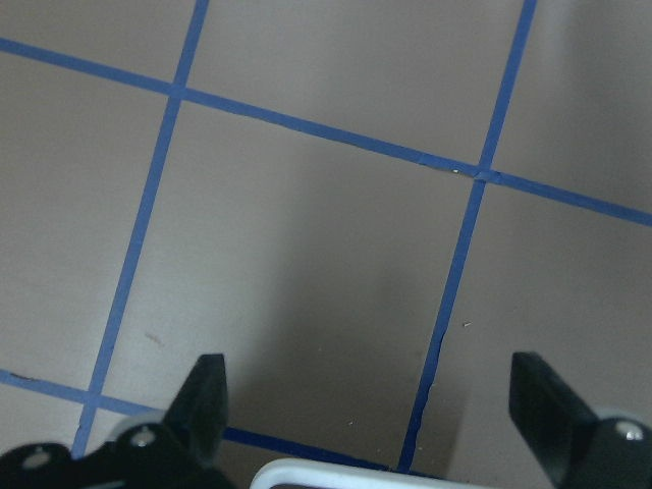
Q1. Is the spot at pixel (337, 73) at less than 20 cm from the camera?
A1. No

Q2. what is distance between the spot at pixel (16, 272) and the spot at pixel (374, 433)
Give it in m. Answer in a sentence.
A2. The segment joining the spot at pixel (16, 272) and the spot at pixel (374, 433) has a length of 0.290 m.

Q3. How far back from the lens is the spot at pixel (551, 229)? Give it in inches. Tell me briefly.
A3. The depth of the spot at pixel (551, 229) is 14.3 in.

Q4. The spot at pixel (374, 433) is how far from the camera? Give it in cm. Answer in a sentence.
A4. The range from the camera to the spot at pixel (374, 433) is 35.6 cm.

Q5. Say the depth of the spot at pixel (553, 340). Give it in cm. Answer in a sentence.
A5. The camera is separated from the spot at pixel (553, 340) by 36.2 cm.

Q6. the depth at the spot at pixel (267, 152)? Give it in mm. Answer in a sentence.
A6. The estimated depth of the spot at pixel (267, 152) from the camera is 356 mm.

